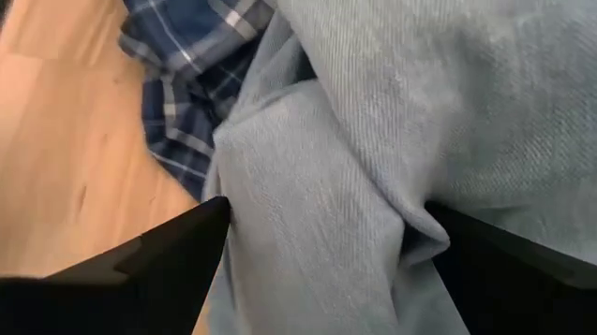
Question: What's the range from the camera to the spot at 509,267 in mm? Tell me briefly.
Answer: The depth at the spot at 509,267 is 68 millimetres.

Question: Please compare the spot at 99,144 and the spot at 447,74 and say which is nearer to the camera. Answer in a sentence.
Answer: The nearer to the camera, of the spot at 99,144 and the spot at 447,74, is the spot at 447,74.

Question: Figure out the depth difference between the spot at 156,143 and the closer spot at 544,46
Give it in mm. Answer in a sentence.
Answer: The extra depth of the spot at 156,143 over the spot at 544,46 is 81 millimetres.

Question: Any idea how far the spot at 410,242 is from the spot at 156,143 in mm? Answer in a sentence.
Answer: The straight-line distance between the spot at 410,242 and the spot at 156,143 is 129 millimetres.

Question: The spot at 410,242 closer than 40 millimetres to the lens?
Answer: no

